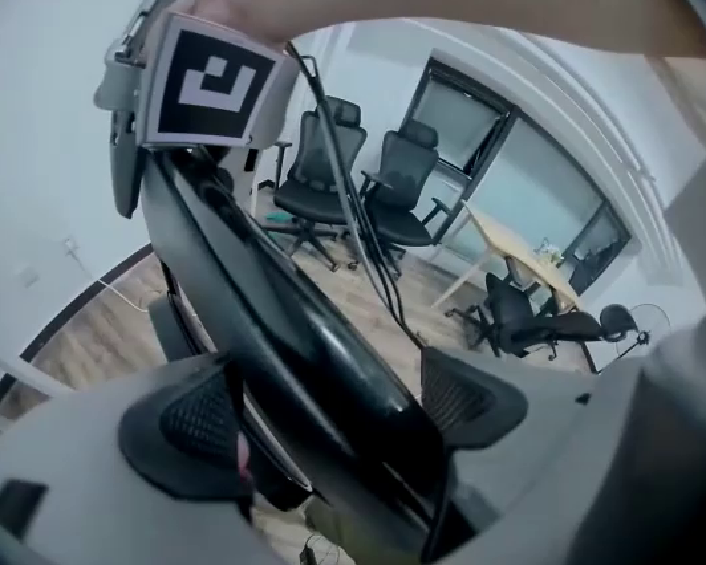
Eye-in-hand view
[request] depth from camera for the point at (498, 252)
[reply] 1.20 m
[request] 2.9 m: is the point at (495, 317) farther than that from the camera?
[reply] nope
[request] How far does the point at (295, 234) lie from the point of view of this shot?
[reply] 1.49 m
[request] Distance from the point at (473, 342) to the point at (498, 252)?
[reply] 0.83 m
[request] Where along the depth axis is the point at (512, 179), counting from the camera?
[reply] 1.68 m
[request] How far is the point at (414, 383) from me, looking through this camera?
[reply] 1.18 m
[request] Determine whether the point at (309, 177) or the point at (473, 342) is closer to the camera.
[reply] the point at (309, 177)
